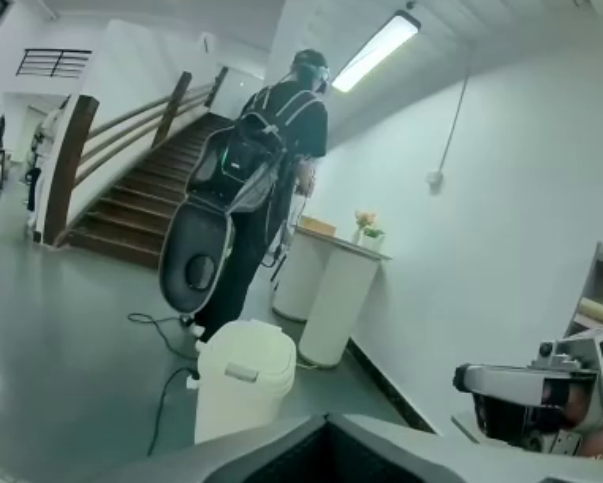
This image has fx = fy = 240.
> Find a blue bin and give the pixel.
Not in this picture.
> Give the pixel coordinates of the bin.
(242,379)
